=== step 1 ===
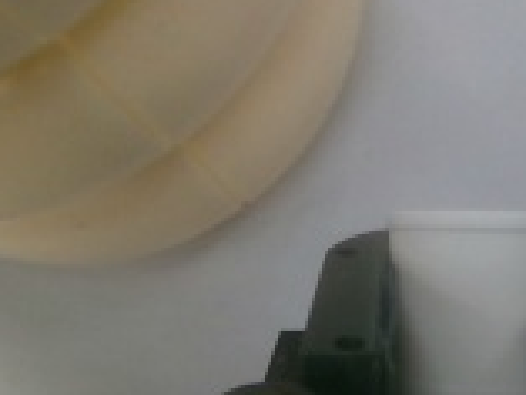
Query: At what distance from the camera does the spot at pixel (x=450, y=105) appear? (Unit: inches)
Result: About 5.5 in from the camera.
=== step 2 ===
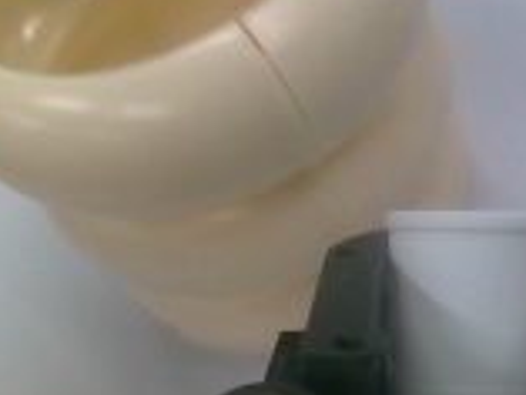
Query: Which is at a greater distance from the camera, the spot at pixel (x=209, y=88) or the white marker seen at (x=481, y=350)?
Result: I think the spot at pixel (x=209, y=88).
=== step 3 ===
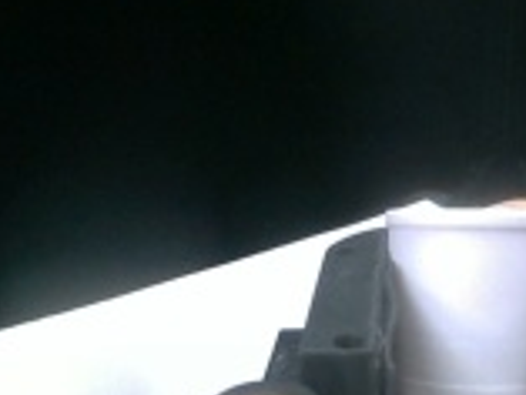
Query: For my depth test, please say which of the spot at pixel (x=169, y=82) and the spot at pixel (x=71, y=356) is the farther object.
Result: The spot at pixel (x=169, y=82), it's more distant.
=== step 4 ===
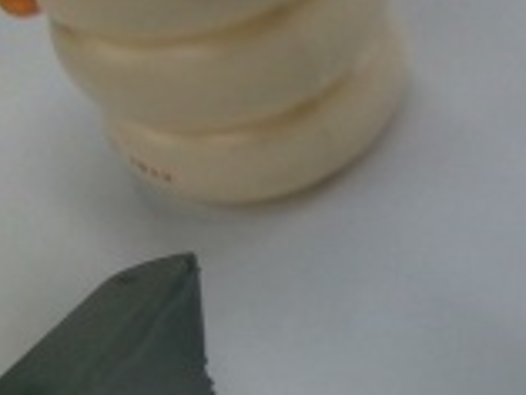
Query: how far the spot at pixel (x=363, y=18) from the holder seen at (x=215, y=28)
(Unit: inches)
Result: About 1.7 in apart.
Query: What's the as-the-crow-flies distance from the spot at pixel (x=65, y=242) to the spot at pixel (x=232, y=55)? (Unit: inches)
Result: My estimate is 3.8 in.
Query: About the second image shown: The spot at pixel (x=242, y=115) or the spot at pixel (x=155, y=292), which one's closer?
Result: Closer: the spot at pixel (x=242, y=115)
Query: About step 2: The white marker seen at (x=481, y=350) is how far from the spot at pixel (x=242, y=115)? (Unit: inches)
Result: They're about 2.4 in apart.
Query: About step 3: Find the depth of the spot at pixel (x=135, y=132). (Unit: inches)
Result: I'd estimate 37.3 in.
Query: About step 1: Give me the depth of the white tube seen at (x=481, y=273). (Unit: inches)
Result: Estimated at 3.3 in.
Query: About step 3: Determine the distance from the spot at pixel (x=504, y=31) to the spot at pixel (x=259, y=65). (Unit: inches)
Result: Approximately 14.1 in.
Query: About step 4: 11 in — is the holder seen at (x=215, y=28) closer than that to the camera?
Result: yes
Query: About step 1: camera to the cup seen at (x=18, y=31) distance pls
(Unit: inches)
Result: About 3.0 in from the camera.
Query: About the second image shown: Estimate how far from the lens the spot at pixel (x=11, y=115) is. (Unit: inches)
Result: Roughly 5.3 in from the viewpoint.
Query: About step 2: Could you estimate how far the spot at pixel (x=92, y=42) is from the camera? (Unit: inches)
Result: 7.7 in, roughly.
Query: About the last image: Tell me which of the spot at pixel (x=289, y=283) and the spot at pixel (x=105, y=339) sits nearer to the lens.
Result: The spot at pixel (x=105, y=339).
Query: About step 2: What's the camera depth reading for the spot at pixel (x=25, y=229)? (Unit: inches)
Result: Maybe 10.1 in.
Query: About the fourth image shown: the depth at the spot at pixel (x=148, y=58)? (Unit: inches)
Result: The camera is 7.7 in from the spot at pixel (x=148, y=58).
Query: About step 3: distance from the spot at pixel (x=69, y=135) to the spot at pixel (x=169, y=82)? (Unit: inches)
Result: About 5.2 in, straight-line.
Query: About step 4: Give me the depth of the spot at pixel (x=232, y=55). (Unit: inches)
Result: It's 7.6 in away.
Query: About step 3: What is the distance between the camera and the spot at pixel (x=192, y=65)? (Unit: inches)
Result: The spot at pixel (x=192, y=65) sits about 37.0 in away.
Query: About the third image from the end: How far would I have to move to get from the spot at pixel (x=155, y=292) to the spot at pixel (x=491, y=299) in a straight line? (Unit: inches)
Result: Around 4.4 in.
